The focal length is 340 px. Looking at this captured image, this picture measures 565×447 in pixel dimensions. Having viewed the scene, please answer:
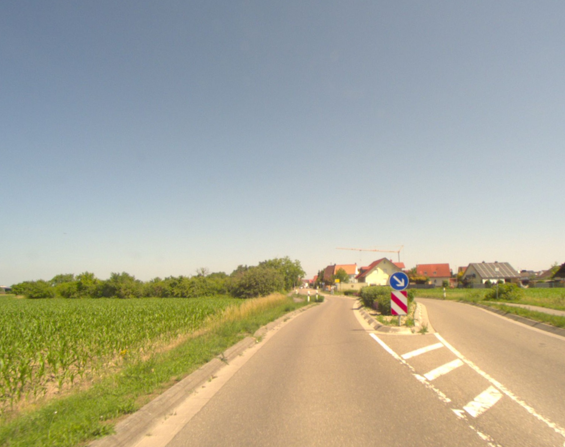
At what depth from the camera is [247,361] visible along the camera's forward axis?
7.53 metres

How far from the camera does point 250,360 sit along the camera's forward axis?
766 centimetres

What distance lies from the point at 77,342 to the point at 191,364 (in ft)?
23.1

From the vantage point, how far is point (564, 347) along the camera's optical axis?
25.5 feet

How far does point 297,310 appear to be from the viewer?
2145 centimetres

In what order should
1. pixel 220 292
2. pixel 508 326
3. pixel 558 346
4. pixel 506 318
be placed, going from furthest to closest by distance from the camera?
pixel 220 292
pixel 506 318
pixel 508 326
pixel 558 346

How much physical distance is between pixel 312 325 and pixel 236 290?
61632mm

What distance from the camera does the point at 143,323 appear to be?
16.3 metres

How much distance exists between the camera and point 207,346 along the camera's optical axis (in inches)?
349

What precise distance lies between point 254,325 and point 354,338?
419cm

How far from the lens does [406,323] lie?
1203 cm

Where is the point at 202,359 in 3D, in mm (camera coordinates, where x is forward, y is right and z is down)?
(7065, -1703, 2893)

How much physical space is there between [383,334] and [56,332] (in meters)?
12.7

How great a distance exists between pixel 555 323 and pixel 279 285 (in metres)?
59.3

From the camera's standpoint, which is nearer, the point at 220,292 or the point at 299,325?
the point at 299,325

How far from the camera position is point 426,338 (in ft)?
30.5

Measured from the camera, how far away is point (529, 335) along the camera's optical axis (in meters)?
9.50

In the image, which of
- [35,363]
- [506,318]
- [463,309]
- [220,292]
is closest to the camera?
[35,363]

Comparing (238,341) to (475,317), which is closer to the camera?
(238,341)

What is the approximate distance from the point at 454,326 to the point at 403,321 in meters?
1.85

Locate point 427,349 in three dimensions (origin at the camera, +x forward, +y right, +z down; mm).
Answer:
(7730, 3557, 3009)

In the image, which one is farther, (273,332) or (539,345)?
(273,332)

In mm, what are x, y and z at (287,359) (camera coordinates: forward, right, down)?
(7474, 114, 3090)
